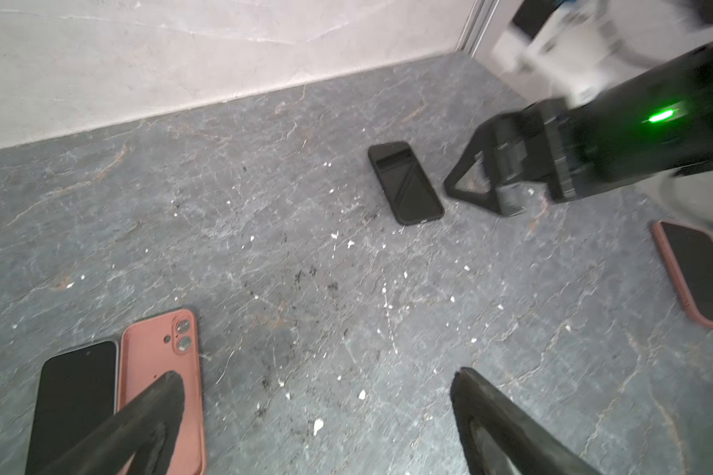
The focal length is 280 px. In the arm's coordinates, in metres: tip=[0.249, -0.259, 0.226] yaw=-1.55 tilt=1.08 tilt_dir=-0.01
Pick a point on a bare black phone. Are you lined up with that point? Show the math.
Bare black phone: pixel (70, 400)
Going straight down, the gripper lands at: (305, 425)
Offset right in the picture ≈ -0.226 m
Offset up in the picture ≈ 0.021 m
Picture right, in the arm's axes = (cos(yaw), sin(yaw)) = (cos(-1.55), sin(-1.55)) = (0.021, -1.000)
Picture up, in the arm's axes = (-sin(yaw), cos(yaw)) = (1.000, 0.021)
Move = offset right × picture right + offset up × picture up = -0.226 × (0.021, -1.000) + 0.021 × (1.000, 0.021) = (0.016, 0.226) m
Goal = tip + move = (0.249, -0.259) + (0.016, 0.226) = (0.265, -0.033) m
Distance to move = √(0.016² + 0.226²) = 0.227 m
Lined up (within 0.02 m)? 0.227 ≥ 0.02, so no
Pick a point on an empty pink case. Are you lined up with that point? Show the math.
Empty pink case: pixel (147, 358)
Going straight down, the gripper lands at: (305, 425)
Offset right in the picture ≈ -0.167 m
Offset up in the picture ≈ 0.056 m
Picture right, in the arm's axes = (cos(yaw), sin(yaw)) = (cos(-1.55), sin(-1.55)) = (0.021, -1.000)
Picture up, in the arm's axes = (-sin(yaw), cos(yaw)) = (1.000, 0.021)
Move = offset right × picture right + offset up × picture up = -0.167 × (0.021, -1.000) + 0.056 × (1.000, 0.021) = (0.052, 0.168) m
Goal = tip + move = (0.249, -0.259) + (0.052, 0.168) = (0.301, -0.091) m
Distance to move = √(0.052² + 0.168²) = 0.176 m
Lined up (within 0.02 m)? 0.176 ≥ 0.02, so no
